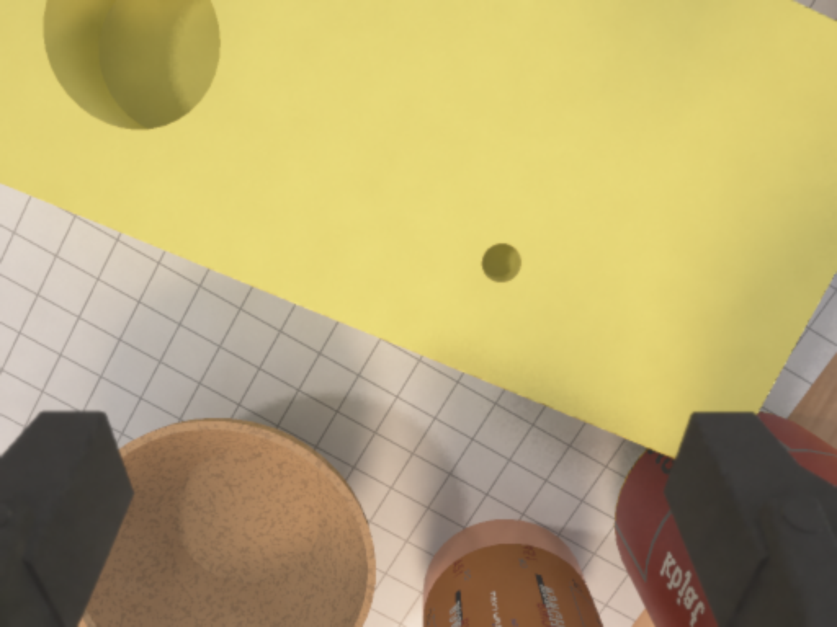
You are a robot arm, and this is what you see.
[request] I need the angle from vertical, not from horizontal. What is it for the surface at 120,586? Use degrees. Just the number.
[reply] 30
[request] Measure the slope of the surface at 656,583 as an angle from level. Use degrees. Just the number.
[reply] 90
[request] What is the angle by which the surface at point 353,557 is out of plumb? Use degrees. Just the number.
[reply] 32
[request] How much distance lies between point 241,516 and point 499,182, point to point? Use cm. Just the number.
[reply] 13.4
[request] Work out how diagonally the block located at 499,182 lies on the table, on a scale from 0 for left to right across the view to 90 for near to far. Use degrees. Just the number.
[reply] 23
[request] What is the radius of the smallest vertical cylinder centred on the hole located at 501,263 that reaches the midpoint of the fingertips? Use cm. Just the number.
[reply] 3.1
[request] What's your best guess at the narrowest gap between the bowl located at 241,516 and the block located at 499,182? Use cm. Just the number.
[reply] 3.6
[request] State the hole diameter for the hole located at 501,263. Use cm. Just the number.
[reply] 1.0
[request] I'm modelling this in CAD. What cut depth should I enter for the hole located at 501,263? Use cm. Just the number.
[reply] 1.0
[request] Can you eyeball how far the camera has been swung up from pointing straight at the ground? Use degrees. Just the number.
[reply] 12
